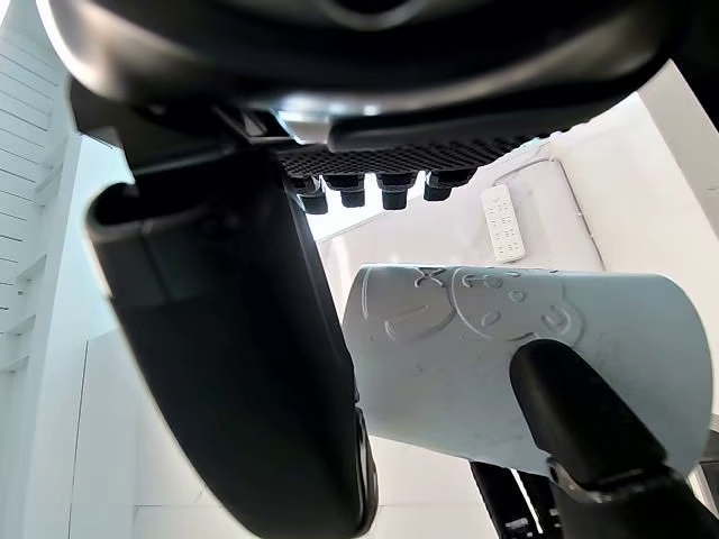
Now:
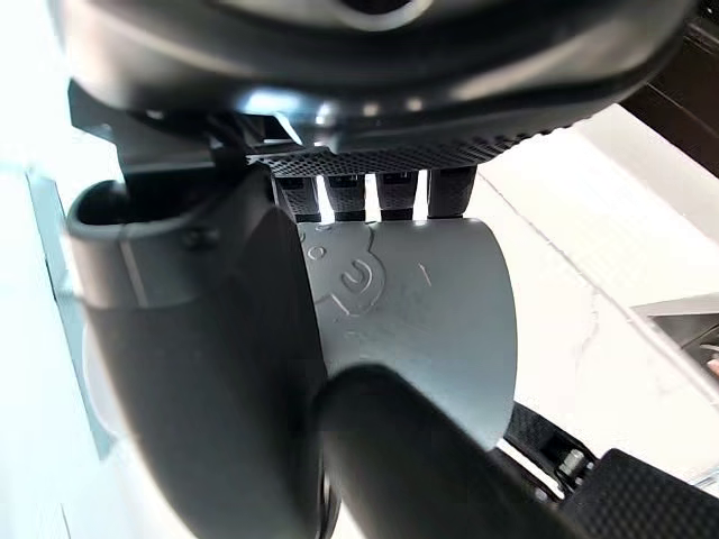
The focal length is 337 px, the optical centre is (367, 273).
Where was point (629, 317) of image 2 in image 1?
hidden
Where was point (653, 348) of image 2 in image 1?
hidden
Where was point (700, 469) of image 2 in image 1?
out of view
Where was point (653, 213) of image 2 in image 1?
out of view
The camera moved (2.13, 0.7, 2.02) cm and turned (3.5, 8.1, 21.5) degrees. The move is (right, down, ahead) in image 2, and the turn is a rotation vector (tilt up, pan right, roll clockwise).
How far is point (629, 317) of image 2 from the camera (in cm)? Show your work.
In image 1: hidden, so can't triangulate
Depth by eye ≈ 73.4 cm
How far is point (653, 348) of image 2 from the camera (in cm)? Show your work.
In image 1: hidden, so can't triangulate
Depth by eye ≈ 72.5 cm
